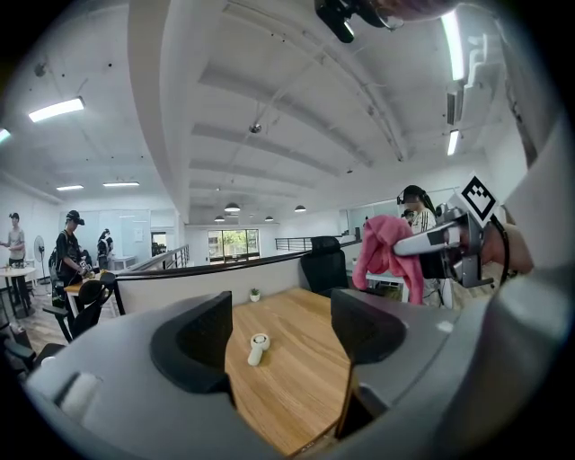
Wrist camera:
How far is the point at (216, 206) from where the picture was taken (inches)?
Depth: 262.3 inches.

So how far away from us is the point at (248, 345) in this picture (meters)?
Roughly 0.441 meters.

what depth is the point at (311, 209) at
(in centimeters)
That's 682.1 centimeters.

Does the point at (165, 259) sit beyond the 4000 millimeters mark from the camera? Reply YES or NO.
NO

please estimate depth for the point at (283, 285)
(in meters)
It's roughly 1.044 meters from the lens.

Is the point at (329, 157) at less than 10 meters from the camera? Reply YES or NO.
YES

